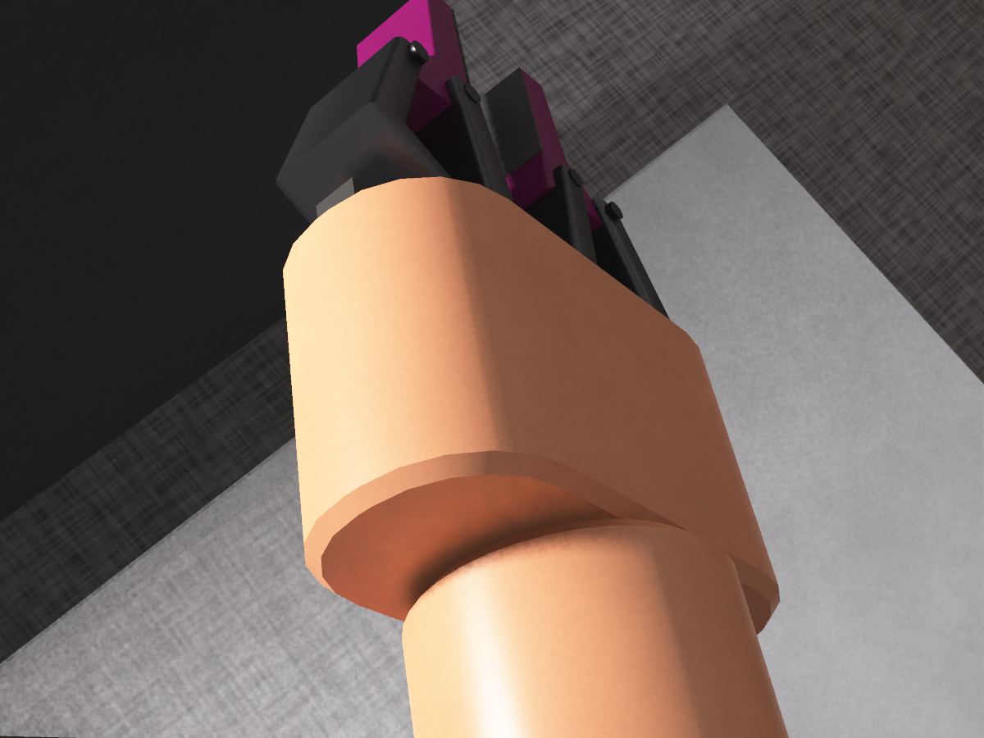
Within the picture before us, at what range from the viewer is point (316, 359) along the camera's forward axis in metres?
0.187

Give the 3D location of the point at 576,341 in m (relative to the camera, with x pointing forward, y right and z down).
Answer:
(0.197, 0.014, -0.004)

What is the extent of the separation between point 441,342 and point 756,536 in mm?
74

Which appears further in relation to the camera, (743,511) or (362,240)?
(743,511)

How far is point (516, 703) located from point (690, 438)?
67mm

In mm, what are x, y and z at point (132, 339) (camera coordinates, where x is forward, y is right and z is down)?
(1055, -307, -25)

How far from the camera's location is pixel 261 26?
752mm

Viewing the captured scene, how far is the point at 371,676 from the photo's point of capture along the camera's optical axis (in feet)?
1.805

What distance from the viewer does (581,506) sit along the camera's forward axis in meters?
0.177

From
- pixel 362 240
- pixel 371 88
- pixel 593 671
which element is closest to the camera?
pixel 593 671

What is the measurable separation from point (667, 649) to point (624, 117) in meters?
1.410

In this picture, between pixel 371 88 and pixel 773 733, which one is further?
pixel 371 88

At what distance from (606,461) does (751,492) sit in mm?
454

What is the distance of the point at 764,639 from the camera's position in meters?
0.597

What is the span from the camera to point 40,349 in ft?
3.036

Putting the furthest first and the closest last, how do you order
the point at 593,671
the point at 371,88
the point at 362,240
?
the point at 371,88
the point at 362,240
the point at 593,671

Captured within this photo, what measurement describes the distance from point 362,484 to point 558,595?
3.1 centimetres

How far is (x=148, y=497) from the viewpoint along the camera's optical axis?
125.9 cm

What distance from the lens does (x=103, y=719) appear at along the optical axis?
0.520 metres

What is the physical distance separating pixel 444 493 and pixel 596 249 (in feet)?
0.383

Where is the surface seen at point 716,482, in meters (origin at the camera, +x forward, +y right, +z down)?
(0.213, 0.039, 0.020)

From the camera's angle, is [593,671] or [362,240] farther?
[362,240]

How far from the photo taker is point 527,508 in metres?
0.175
